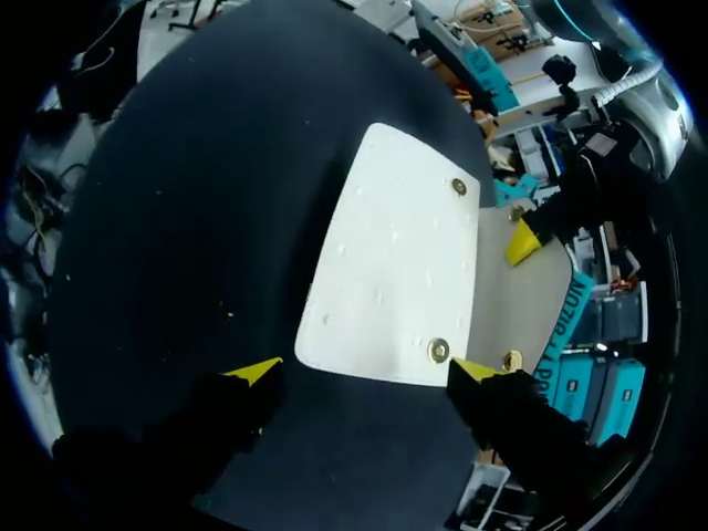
Operator: From where this photo was taken, how far away is the spot at pixel 324,466?
Robot: 17.1 centimeters.
Operator: From where this photo was taken, how far away is the spot at pixel 401,76?
Robot: 31.9 centimeters.
Operator: From where this photo was taken, how far away is the spot at pixel 393,315?
Robot: 15.1 centimeters.
